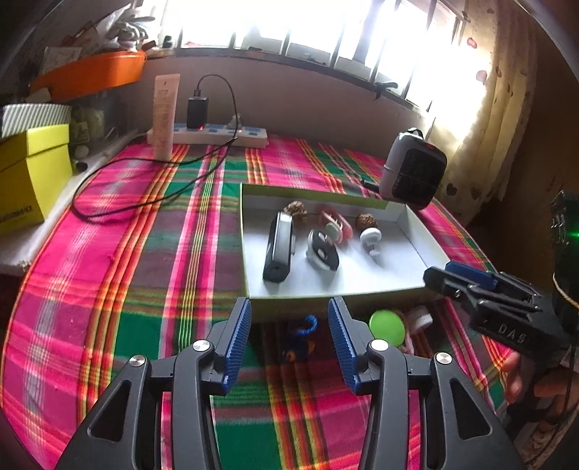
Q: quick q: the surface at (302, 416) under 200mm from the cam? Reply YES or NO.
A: YES
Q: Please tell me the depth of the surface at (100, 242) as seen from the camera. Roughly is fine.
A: 17cm
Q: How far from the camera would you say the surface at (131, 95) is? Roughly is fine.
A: 36cm
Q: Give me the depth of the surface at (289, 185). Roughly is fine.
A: 32cm
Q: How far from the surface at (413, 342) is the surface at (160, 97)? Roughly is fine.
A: 44cm
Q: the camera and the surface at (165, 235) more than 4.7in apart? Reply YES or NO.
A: YES
